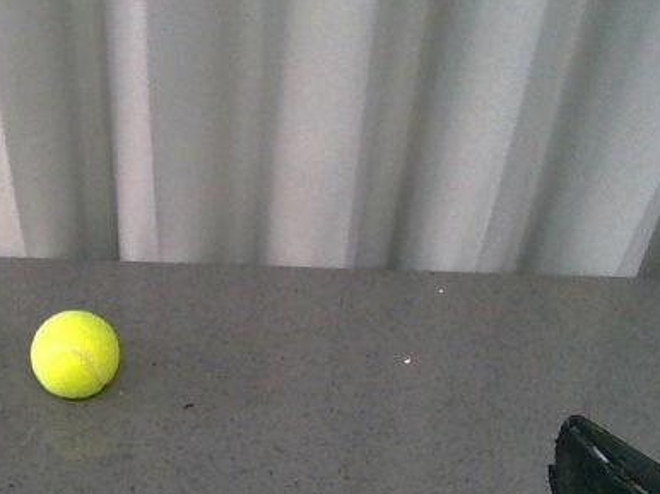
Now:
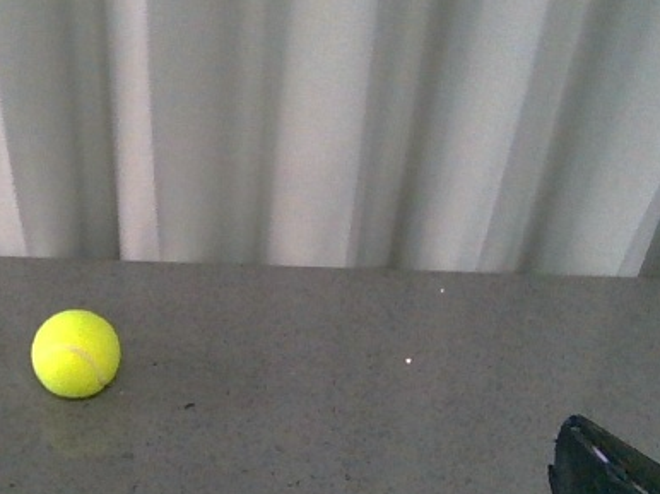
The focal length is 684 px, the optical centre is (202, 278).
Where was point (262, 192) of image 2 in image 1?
[261, 192]
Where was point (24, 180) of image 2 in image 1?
[23, 181]
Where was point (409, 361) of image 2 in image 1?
[408, 361]
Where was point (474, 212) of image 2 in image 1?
[473, 213]
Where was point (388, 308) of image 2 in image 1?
[387, 308]
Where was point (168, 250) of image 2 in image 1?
[167, 250]
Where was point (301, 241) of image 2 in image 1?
[300, 242]
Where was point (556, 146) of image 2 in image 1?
[554, 146]
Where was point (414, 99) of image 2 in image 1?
[413, 100]
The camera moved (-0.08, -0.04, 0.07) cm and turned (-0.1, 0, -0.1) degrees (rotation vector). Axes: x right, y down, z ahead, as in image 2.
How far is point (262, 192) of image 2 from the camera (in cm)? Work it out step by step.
Match in image 1: (261, 192)
Lens distortion: small
Corrected for the turn = (261, 192) rotated by (0.1, 0, 0.1) degrees = (261, 191)
Parallax in x = 261 - 262 = -1 px, too small to triangulate
Depth by eye ≈ 72.5 cm
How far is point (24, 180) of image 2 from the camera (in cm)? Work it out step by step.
Match in image 1: (23, 181)
Lens distortion: small
Corrected for the turn = (23, 181) rotated by (0.1, 0, 0.1) degrees = (23, 179)
Parallax in x = 23 - 24 = -1 px, too small to triangulate
Depth by eye ≈ 68.5 cm
